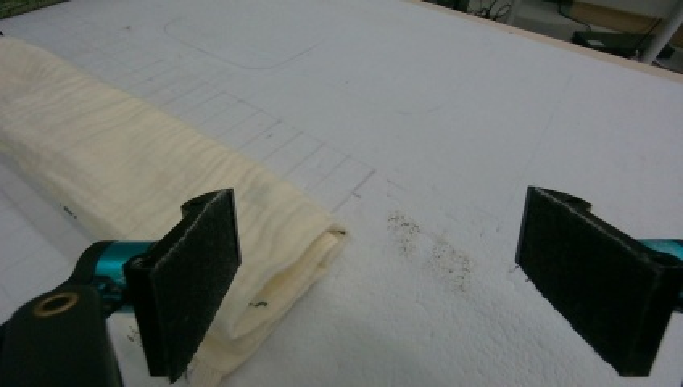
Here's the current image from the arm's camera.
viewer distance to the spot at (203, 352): 13.5 centimetres
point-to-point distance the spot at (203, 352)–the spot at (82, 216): 9.7 centimetres
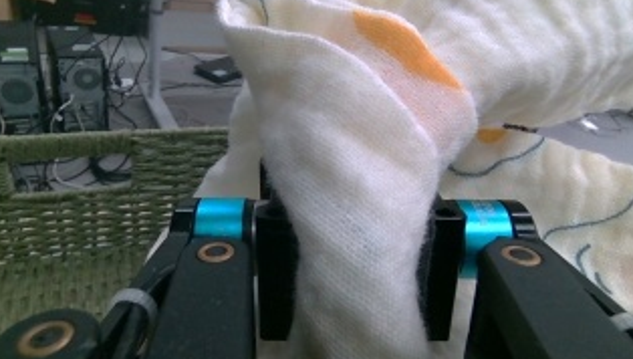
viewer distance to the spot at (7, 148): 27.8 centimetres
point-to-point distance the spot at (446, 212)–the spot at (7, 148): 29.9 centimetres
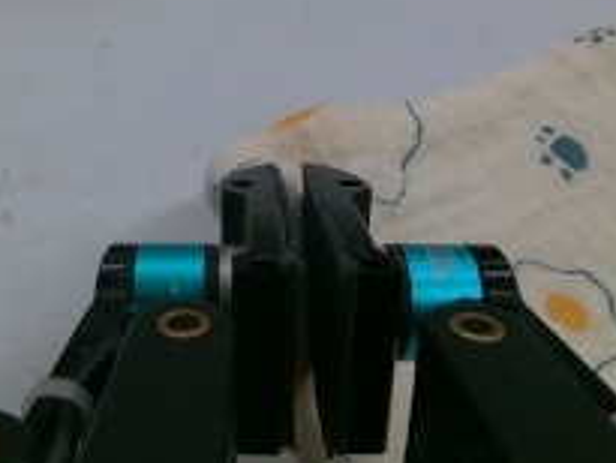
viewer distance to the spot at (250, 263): 8.1 centimetres
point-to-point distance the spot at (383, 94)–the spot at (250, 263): 11.5 centimetres
